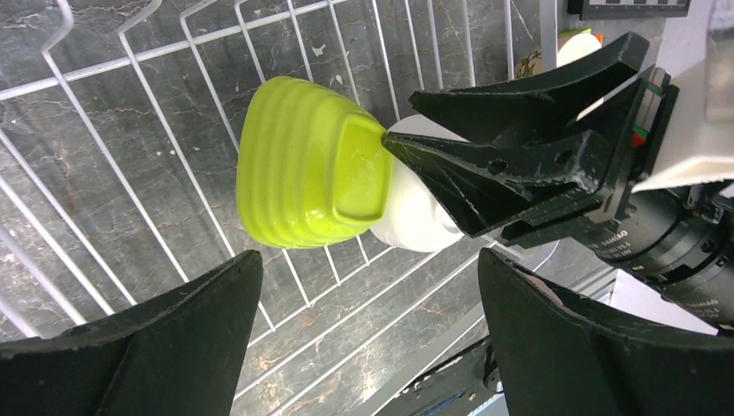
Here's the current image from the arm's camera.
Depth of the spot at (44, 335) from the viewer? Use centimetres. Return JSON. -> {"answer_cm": 21.1}
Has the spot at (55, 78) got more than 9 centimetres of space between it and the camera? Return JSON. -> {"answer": true}
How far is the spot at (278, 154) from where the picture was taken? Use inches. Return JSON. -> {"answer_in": 7.4}
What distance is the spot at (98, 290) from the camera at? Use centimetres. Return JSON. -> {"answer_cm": 22.1}
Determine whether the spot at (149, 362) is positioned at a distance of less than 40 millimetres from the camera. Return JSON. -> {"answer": false}
